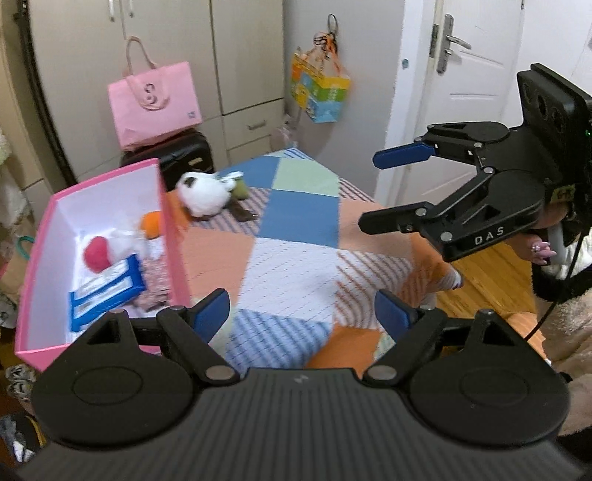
patchwork tablecloth (x, y) ... x=296, y=259
Euclidean distance the red ball seen at x=97, y=254 to the spot at pixel x=254, y=279 (mm) ... 239
